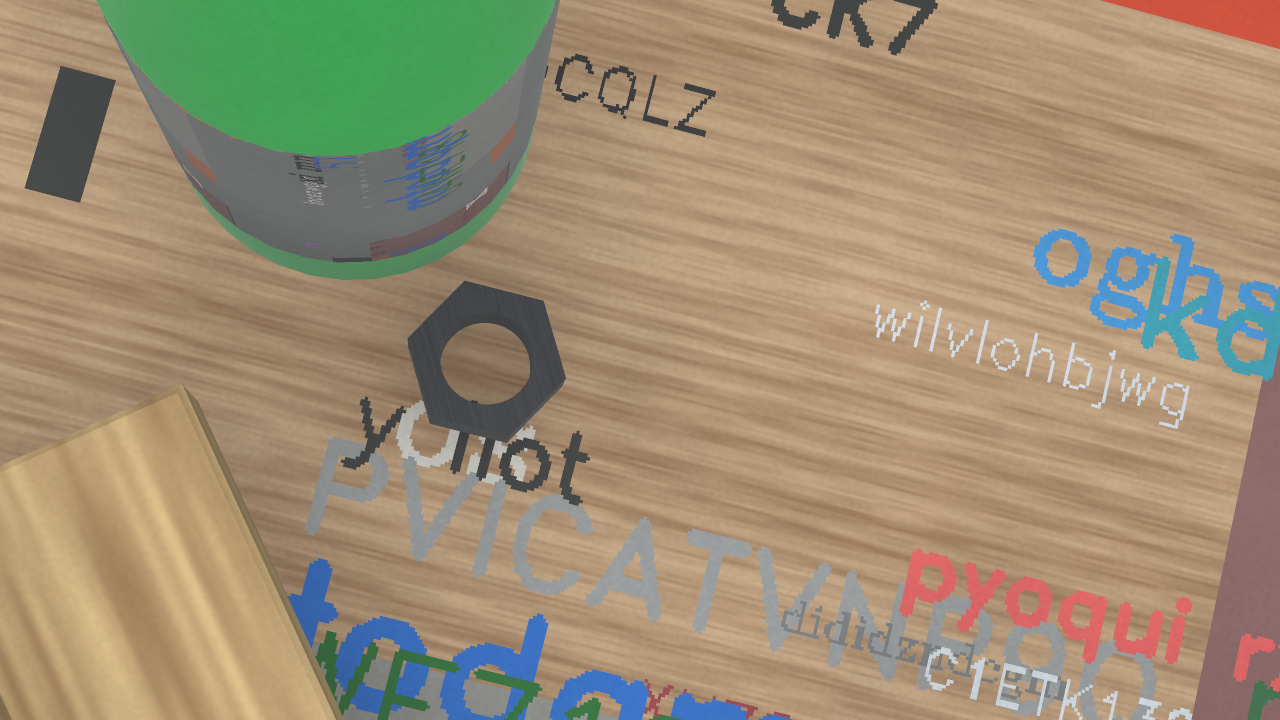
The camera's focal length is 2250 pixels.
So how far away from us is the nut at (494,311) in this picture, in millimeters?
307mm
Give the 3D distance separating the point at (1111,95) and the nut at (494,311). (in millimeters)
97mm
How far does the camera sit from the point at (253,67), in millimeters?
217mm
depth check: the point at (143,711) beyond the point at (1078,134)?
no
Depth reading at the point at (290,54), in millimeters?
215mm
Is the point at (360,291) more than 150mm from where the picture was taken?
yes
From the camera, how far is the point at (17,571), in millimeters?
285mm
